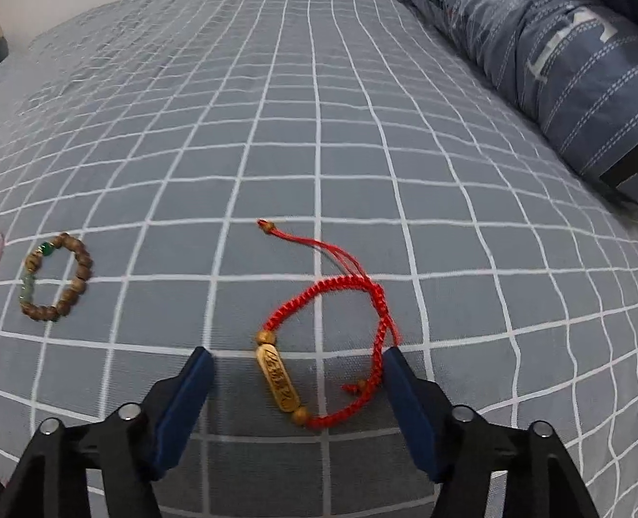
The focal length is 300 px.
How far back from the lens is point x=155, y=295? approx. 13.0 centimetres
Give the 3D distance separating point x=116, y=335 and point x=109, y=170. approx. 13.8 centimetres
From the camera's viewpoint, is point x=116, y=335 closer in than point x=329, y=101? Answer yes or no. yes
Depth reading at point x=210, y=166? approx. 18.5 centimetres
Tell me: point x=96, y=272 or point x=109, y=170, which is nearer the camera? point x=96, y=272
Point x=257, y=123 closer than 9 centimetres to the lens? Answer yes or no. no
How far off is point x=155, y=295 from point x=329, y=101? approx. 22.1 centimetres
